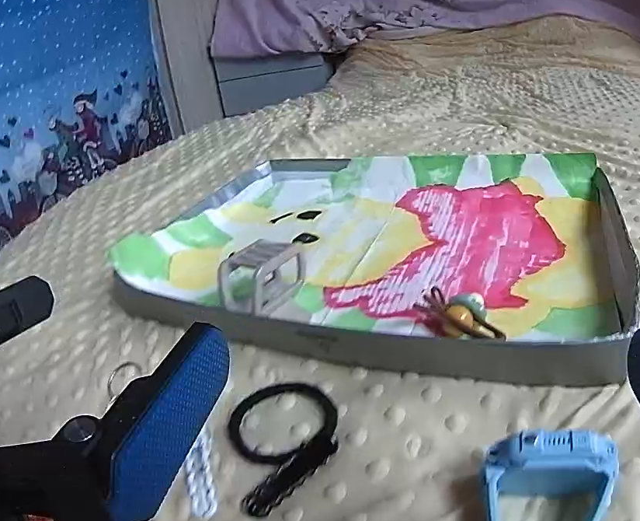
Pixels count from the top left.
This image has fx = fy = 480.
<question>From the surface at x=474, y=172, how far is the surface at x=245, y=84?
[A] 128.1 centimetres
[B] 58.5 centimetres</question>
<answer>A</answer>
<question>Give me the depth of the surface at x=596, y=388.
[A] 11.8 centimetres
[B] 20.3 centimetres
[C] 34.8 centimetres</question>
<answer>B</answer>
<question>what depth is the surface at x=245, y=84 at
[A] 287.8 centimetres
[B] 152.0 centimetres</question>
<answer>B</answer>
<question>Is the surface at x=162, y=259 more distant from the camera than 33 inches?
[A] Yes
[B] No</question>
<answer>B</answer>
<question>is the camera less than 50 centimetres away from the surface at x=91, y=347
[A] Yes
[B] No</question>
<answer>A</answer>
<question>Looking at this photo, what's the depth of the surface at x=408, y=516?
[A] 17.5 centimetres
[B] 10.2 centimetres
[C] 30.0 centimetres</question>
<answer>A</answer>
